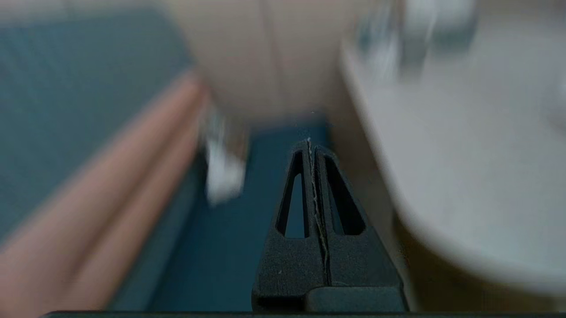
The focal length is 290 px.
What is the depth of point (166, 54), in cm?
114.5
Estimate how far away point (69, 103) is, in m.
0.632
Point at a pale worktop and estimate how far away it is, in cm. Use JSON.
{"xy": [464, 176], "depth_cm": 43.2}
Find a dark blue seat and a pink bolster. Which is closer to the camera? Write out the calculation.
Dark blue seat: at (248, 247), depth ≈ 84.8 cm
Pink bolster: at (102, 198), depth ≈ 63.9 cm
Depths: 63.9 < 84.8
Answer: pink bolster
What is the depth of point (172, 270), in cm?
84.6
